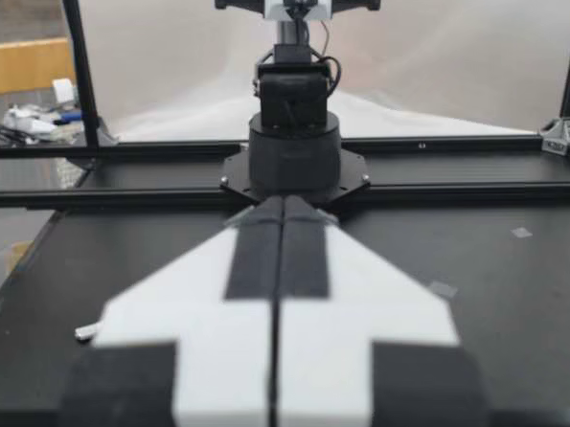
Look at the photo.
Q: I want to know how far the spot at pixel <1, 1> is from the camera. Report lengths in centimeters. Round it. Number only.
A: 499
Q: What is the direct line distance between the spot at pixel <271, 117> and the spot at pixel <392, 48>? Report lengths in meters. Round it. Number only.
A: 0.41
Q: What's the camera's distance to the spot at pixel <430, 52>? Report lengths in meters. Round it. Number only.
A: 1.07
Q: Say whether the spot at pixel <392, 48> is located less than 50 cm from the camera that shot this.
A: No.
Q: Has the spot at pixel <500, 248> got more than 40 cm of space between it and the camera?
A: Yes.
